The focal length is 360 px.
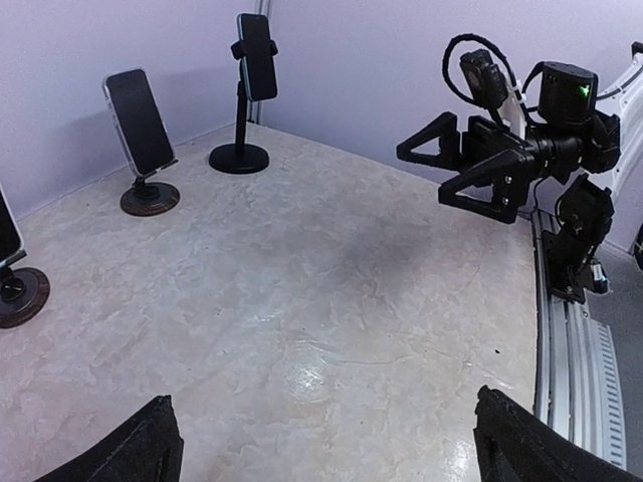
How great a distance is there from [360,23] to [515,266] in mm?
589

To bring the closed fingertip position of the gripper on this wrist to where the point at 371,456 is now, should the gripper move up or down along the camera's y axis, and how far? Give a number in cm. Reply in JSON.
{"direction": "down", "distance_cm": 11.9}

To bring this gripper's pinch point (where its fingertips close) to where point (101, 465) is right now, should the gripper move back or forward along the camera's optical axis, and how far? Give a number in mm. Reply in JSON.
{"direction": "back", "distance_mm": 39}

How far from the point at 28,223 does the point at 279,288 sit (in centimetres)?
39.9

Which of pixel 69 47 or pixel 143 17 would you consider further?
pixel 143 17

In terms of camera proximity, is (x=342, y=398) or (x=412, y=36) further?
(x=412, y=36)

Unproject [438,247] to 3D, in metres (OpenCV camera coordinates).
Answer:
(0.170, 0.008, 0.504)

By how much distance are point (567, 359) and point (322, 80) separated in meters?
0.748

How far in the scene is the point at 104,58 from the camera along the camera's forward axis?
458 millimetres

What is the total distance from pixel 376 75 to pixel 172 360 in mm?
691

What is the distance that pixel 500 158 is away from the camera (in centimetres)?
26.8

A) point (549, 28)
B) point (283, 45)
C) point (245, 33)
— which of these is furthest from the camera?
point (283, 45)

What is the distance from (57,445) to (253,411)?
172 millimetres

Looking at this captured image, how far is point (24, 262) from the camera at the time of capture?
0.341 meters

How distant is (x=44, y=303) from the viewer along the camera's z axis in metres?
0.302

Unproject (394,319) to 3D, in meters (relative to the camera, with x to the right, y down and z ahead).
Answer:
(0.078, 0.084, 0.374)

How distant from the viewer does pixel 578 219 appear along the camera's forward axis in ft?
1.438

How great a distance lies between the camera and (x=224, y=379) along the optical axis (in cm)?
28.5

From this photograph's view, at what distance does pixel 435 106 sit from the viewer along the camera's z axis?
27.45 inches

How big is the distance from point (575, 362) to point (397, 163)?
58.3cm

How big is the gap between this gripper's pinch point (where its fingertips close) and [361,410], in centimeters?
21.0

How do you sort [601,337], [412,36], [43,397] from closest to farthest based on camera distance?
[43,397] < [601,337] < [412,36]

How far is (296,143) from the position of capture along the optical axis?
76.2 centimetres

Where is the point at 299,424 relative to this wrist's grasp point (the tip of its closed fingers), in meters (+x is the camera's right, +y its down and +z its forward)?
(-0.020, 0.097, 0.168)

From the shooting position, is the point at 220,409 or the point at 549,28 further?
the point at 549,28

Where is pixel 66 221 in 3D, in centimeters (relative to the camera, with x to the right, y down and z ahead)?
(-36.9, -3.0, 42.1)

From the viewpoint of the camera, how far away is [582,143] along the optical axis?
305 millimetres
